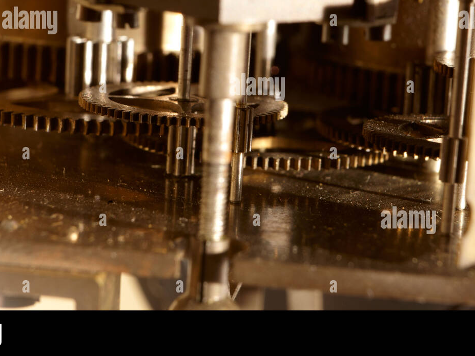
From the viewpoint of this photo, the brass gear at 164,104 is 18 cm away.
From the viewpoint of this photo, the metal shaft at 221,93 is 15 cm away.
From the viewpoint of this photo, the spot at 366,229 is 17 cm away.
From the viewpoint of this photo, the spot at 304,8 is 15 cm away.
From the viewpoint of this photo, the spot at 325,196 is 18 cm away.
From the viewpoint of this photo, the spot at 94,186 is 18 cm away.
